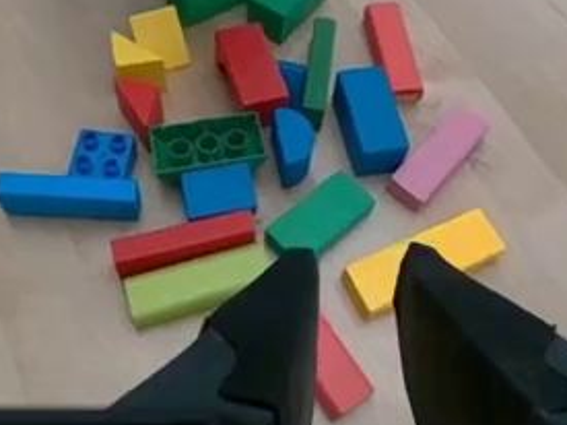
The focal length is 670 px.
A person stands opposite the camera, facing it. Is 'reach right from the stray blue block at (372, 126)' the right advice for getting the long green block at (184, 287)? yes
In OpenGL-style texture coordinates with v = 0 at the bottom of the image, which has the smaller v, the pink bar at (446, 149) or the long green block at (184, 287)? the long green block
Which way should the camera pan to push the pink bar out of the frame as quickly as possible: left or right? left
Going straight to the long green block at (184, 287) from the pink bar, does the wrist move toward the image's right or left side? left
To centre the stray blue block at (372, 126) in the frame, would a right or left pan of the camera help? right
